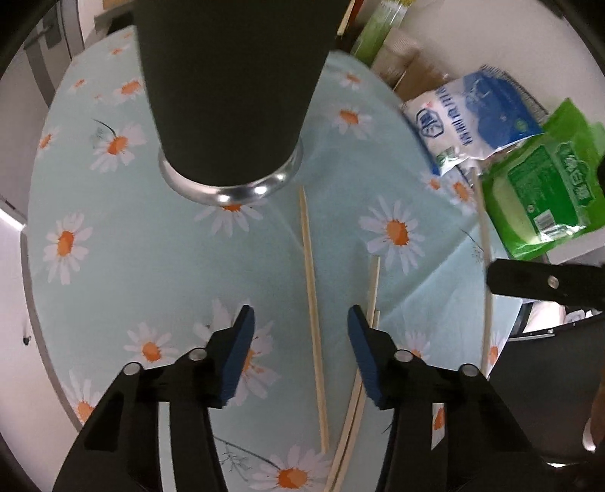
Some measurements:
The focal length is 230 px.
Camera distance of the loose chopstick at pixel (x=311, y=307), in mm? Spell it out. One hundred forty-nine millimetres.
Please give distance of the loose chopstick at pixel (x=311, y=307) from the table at pixel (x=151, y=257). (in mm) Spell it out. One hundred thirteen millimetres.
what is distance of the table at pixel (x=151, y=257) to the camera
(in mm) Spell it out. One hundred thirty-two millimetres.
how far between the spot at (x=352, y=69) and the spot at (x=230, y=117)
(in mm) Spell it out. Two hundred eighty-three millimetres.
